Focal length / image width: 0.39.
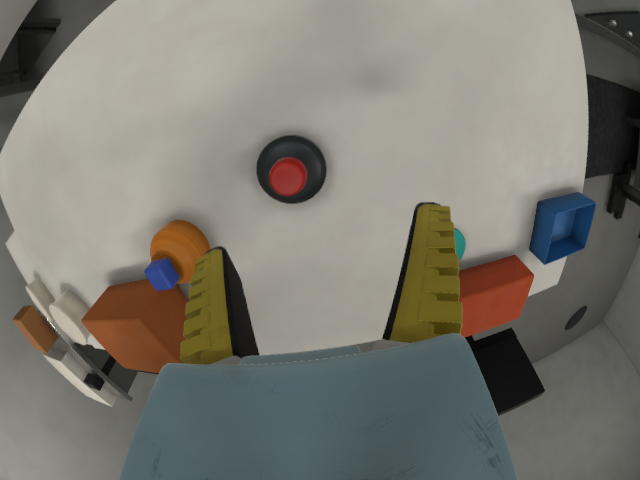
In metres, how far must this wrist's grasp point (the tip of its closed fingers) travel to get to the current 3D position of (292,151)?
0.215

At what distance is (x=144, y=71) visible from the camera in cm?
26.4

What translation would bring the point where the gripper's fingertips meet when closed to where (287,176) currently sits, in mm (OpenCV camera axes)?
(-40, -82, 159)

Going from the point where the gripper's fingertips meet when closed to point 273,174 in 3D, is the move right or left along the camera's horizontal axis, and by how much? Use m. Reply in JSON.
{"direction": "left", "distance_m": 0.057}

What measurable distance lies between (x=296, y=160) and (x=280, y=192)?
0.045m

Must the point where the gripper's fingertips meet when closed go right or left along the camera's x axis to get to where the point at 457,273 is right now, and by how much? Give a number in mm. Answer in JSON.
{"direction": "right", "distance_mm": 47}

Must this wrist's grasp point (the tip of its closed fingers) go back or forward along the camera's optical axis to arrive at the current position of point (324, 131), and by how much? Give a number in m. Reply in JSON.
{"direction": "forward", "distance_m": 0.186}

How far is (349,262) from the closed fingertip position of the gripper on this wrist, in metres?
0.302

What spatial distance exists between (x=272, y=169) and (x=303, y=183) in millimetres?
42

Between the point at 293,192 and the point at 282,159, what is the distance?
1.75 inches

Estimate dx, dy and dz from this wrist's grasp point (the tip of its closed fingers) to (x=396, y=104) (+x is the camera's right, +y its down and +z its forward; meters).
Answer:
(0.106, -0.193, 0.163)

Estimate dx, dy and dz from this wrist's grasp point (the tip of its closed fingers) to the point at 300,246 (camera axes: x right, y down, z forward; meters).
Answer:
(-0.033, 0.007, 0.281)

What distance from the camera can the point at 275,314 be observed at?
1.660ft

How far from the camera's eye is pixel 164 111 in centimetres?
30.3

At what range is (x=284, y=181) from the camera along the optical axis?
0.303 m

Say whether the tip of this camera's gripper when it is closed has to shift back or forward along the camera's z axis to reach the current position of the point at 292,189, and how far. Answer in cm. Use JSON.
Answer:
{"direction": "forward", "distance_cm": 16.7}

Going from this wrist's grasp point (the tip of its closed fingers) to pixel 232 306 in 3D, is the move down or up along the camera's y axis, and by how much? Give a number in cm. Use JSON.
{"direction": "down", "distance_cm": 2.3}

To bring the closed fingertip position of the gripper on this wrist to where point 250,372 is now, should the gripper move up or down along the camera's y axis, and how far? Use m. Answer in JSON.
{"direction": "down", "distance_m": 0.026}

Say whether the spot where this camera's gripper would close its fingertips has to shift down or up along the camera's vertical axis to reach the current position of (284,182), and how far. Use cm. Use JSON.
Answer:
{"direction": "up", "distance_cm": 7.5}

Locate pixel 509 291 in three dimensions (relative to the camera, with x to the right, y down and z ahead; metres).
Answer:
(0.358, 0.097, 0.372)
